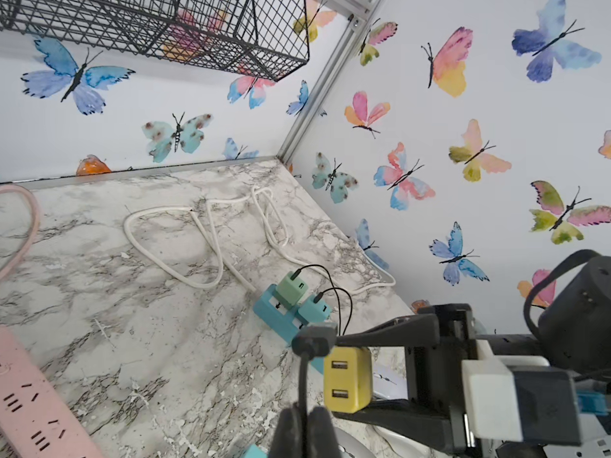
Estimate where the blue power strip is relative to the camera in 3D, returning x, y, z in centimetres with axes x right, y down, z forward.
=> (-2.0, 12.9, 53.2)
